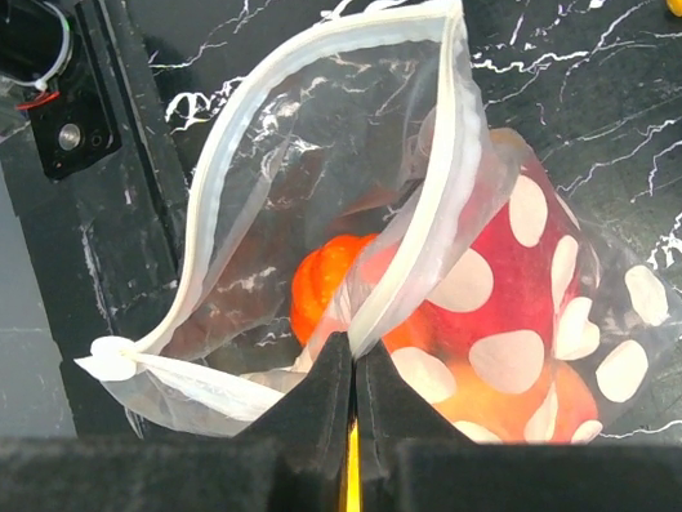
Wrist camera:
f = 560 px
Prompt: Which of these two is further from the camera: point (152, 240), point (555, 89)? Answer in a sentence.
Response: Given point (152, 240) and point (555, 89), the farther one from the lens is point (152, 240).

Prompt: Point (34, 154) closer than point (659, 252)?
Response: no

Prompt: Between point (152, 240) and point (166, 29), how far is it, in meters? Answer in a sentence.
Response: The actual distance between point (166, 29) and point (152, 240) is close to 0.154 meters.

Prompt: How much distance separates the camera from point (156, 47), in meters? Answer in a sentence.
Response: Point (156, 47) sits 0.416 meters from the camera.

Prompt: distance camera point (166, 29)
Report lengths in meters. Answer in a sentence.
Response: In this image, the depth of point (166, 29) is roughly 0.413 meters.

Prompt: How far do you reckon point (659, 252) is from point (555, 89), in meters? Answer in a sentence.
Response: Point (555, 89) lies at a distance from point (659, 252) of about 0.107 meters.

Prompt: I'd like to know the distance between point (674, 124) and point (34, 154). Report lengths in meters. Answer in a sentence.
Response: Measured point to point, point (674, 124) and point (34, 154) are 0.450 meters apart.

Prompt: How far does point (674, 124) lie from the point of view of this shot, in meters? Answer in a sentence.
Response: Point (674, 124) lies at roughly 0.291 meters from the camera.

